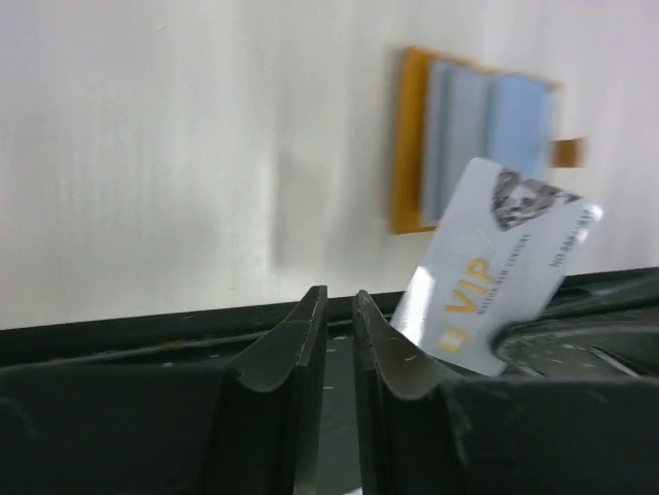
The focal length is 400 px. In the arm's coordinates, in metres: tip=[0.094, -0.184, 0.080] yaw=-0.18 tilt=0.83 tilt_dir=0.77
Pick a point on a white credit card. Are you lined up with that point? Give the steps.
White credit card: at (511, 232)
Where the gripper would land if lowered straight down: (262, 257)
Gap right in the image ≈ 0.066 m
Gap up in the image ≈ 0.022 m
Image right, in the arm's axes = (cos(yaw), sin(yaw)) = (cos(-0.18), sin(-0.18)) = (0.984, -0.179)
Image up, in the arm's axes = (-sin(yaw), cos(yaw)) = (0.179, 0.984)
Move = gap right * image right + gap up * image up = 0.066 * (0.984, -0.179) + 0.022 * (0.179, 0.984) = (0.069, 0.010) m
Goal = tip + move = (0.094, -0.184) + (0.069, 0.010) = (0.163, -0.174) m
Length of the move = sqrt(0.069^2 + 0.010^2) = 0.070 m
Lined up (within 0.02 m)? 0.070 >= 0.02, so no
